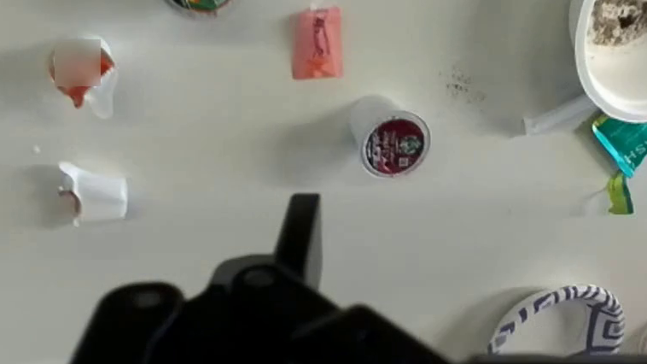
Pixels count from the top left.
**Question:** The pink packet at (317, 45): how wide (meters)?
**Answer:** ~0.032 meters.

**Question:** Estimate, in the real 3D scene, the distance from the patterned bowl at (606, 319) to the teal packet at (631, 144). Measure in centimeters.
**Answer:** ~18.0 centimeters.

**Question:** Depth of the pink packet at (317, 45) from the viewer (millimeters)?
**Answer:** ~394 millimeters.

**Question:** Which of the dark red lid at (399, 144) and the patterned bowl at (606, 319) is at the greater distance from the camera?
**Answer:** The patterned bowl.

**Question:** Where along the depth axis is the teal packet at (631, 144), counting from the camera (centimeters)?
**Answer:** ~52.7 centimeters.

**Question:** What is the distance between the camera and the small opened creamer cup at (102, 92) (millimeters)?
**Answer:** ~345 millimeters.

